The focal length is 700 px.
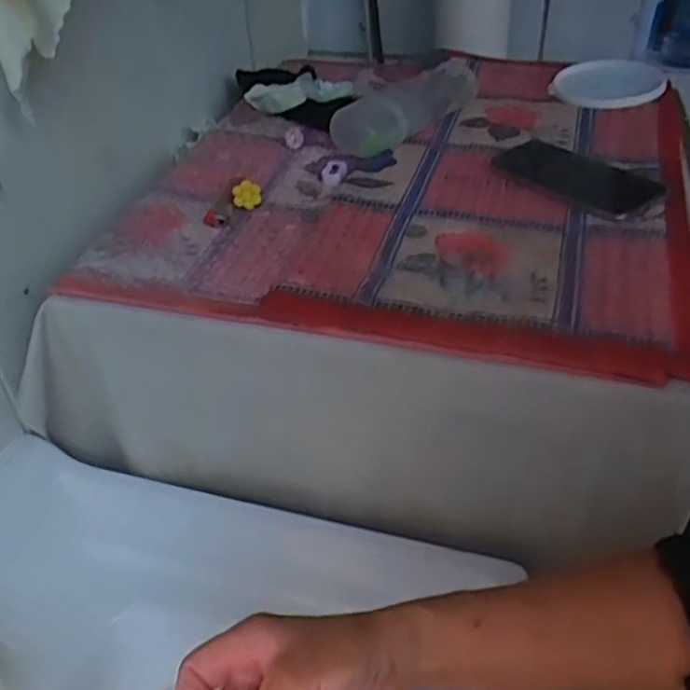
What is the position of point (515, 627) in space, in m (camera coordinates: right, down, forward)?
(0.089, 0.148, 0.368)

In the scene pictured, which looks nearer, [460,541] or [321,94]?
[460,541]

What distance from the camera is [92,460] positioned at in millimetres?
685

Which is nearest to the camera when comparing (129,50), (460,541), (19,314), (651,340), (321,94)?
(651,340)

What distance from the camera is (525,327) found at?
0.507 m

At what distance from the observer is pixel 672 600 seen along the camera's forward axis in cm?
36.1

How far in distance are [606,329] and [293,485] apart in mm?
310

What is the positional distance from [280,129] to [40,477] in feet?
1.608

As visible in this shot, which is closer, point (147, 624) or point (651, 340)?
point (651, 340)

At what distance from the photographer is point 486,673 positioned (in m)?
0.371

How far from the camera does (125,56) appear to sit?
78.4 centimetres

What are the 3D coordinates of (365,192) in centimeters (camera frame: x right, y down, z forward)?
(2.1, -15.1, 69.3)

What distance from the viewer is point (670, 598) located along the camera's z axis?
36.1 cm

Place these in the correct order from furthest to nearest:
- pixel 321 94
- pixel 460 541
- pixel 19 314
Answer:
pixel 321 94 → pixel 19 314 → pixel 460 541

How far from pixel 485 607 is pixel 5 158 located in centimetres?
53.6

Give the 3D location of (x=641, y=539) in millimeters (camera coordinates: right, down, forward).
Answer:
(222, 145, 524)

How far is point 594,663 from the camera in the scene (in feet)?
1.187

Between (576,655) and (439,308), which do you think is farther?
(439,308)

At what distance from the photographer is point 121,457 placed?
680 millimetres

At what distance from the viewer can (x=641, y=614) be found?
361 mm

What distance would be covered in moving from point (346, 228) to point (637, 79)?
524 mm

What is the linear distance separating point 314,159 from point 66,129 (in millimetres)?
259

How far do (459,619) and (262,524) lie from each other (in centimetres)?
27.2
